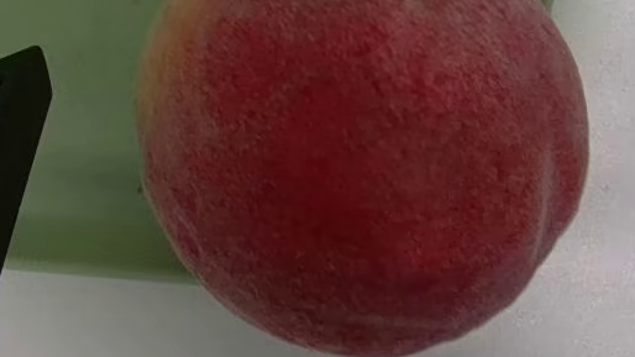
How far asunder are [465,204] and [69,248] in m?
0.097

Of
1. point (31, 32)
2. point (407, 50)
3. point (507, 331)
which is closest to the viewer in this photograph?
point (407, 50)

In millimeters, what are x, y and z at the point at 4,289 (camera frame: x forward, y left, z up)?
(176, 69, -24)

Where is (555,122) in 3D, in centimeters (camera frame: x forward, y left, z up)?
(11.4, -3.3, 0.8)

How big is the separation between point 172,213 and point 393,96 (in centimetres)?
3.8

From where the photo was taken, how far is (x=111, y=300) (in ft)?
0.579

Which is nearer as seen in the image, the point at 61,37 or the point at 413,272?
the point at 413,272

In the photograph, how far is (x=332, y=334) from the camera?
11.9cm

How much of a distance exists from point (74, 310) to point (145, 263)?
20 mm

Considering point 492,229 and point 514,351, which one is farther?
point 514,351

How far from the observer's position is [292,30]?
10.4 cm

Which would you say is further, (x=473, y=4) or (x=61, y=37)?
(x=61, y=37)

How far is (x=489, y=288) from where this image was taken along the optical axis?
0.115m

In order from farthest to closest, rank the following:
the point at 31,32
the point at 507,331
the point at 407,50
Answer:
the point at 507,331
the point at 31,32
the point at 407,50

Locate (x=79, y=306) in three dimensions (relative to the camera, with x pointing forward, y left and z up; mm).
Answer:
(177, 52, -28)

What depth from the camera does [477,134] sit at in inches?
4.18

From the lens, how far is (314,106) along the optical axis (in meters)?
0.104

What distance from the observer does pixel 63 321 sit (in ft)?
0.583

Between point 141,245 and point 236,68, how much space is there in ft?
0.252

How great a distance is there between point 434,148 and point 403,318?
2.5cm

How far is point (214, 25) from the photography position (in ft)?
0.353

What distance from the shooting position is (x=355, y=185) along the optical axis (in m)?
0.106

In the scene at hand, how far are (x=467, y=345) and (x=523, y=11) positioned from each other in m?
0.088
